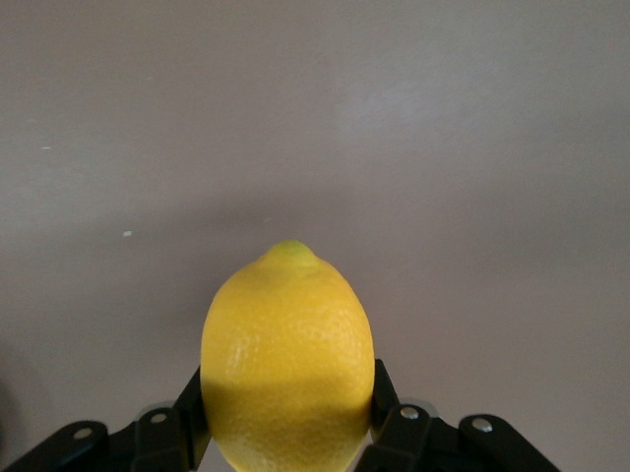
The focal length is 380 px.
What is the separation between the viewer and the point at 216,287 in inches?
14.33

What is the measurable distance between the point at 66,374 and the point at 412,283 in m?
0.361

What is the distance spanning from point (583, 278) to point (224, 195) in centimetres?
34.4

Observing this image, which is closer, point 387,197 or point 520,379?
point 387,197

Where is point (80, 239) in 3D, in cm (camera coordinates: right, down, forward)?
(-22.3, 0.2, 35.5)

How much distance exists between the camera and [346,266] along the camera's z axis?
35.8 cm

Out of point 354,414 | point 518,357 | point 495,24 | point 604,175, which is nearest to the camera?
point 354,414

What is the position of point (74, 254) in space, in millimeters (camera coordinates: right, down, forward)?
(-231, 16, 359)

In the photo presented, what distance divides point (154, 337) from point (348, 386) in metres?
0.314

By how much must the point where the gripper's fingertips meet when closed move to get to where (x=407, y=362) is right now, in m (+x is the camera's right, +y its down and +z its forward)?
(0.100, 0.065, 0.214)

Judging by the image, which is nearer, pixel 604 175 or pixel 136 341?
pixel 604 175

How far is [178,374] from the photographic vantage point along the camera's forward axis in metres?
0.384

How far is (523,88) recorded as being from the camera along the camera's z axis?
321 mm

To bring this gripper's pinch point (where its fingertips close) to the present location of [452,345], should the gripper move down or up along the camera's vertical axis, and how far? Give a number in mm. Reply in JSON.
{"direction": "down", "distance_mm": 47}

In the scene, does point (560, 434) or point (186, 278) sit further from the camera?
point (560, 434)

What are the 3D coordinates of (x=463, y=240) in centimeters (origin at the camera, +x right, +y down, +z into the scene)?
(13.4, 0.3, 35.1)

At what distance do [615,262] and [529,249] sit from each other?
8.3cm

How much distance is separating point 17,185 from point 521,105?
1.493 ft

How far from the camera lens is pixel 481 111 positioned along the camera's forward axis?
0.326m

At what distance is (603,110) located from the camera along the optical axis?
32.4 centimetres

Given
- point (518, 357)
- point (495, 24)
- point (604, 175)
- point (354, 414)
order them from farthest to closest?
point (518, 357), point (604, 175), point (495, 24), point (354, 414)

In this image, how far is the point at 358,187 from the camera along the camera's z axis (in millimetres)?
342

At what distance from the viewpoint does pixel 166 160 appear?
1.112 feet

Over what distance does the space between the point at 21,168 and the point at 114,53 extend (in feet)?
0.448

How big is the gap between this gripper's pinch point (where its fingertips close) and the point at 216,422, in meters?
0.047

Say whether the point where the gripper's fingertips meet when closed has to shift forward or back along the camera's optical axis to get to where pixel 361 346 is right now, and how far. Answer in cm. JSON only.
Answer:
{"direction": "back", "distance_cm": 3.8}

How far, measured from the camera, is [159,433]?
105 millimetres
